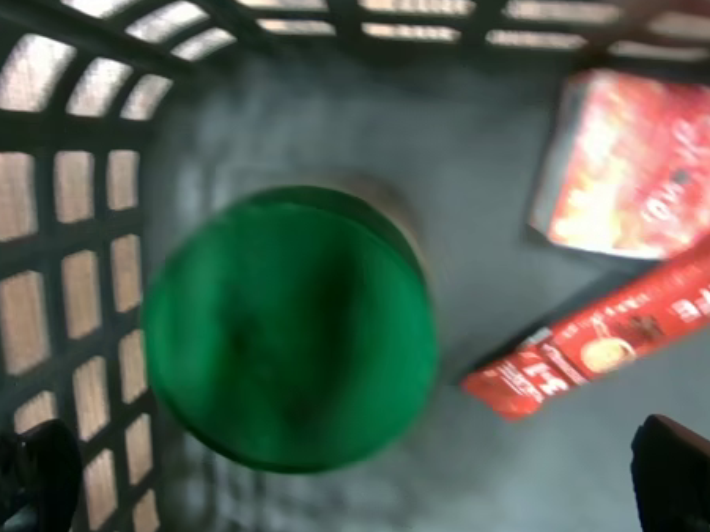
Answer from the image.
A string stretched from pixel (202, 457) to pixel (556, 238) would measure seven inches.
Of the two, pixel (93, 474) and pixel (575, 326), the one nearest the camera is pixel (93, 474).
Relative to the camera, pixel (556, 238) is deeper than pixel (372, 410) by two inches.
